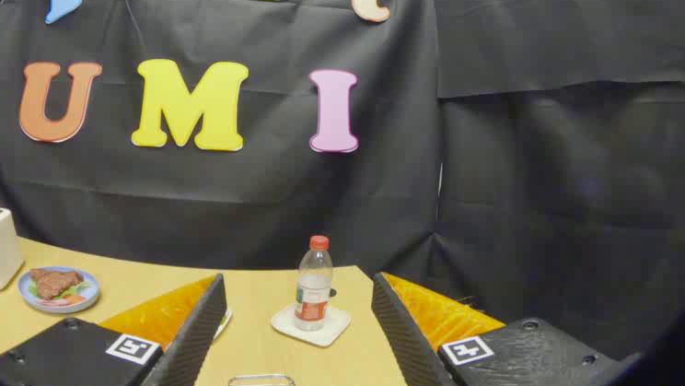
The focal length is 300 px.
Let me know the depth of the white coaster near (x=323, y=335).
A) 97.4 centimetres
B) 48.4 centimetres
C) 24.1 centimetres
B)
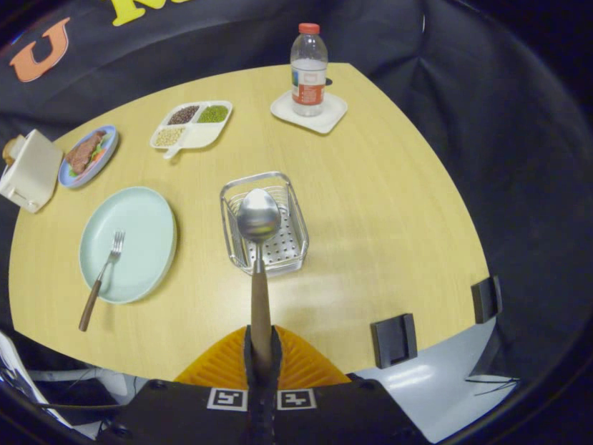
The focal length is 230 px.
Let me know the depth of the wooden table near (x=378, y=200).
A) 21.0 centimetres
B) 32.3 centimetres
B)
